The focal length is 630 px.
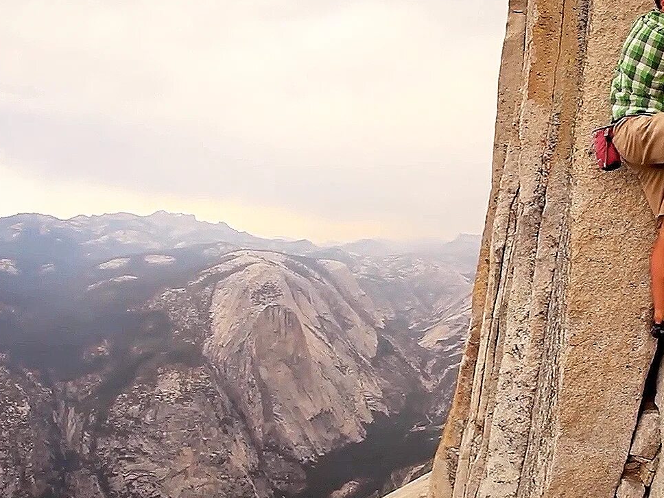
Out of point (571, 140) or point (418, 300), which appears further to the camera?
point (418, 300)

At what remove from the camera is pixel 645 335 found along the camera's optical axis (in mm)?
4231

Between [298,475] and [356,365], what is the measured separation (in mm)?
11590

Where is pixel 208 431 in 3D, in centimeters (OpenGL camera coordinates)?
(-741, -1136, -4116)

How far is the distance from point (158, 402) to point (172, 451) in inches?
154

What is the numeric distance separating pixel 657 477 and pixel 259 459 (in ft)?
129

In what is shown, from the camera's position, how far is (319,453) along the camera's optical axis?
4245 centimetres

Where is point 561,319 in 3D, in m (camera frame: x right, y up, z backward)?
(1.77, -0.55, -4.61)

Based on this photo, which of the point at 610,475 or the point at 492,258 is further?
the point at 492,258

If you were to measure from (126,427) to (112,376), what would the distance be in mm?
6332

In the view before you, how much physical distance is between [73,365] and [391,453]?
2455 cm

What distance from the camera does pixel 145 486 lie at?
3883 centimetres

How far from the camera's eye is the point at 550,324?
4922 millimetres

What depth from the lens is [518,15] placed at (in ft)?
21.0

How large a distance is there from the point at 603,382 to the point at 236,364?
41922 mm

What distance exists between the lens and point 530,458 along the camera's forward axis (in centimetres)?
502

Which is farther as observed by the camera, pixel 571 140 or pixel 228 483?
pixel 228 483

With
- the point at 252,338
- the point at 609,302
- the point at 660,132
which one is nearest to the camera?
the point at 660,132

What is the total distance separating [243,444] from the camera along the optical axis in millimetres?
41214

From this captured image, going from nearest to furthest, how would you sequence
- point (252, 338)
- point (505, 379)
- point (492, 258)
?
point (505, 379)
point (492, 258)
point (252, 338)

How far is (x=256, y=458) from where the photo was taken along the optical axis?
1613 inches

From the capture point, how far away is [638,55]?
3731 millimetres

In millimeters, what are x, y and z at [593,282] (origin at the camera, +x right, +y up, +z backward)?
(1857, -238, -4208)
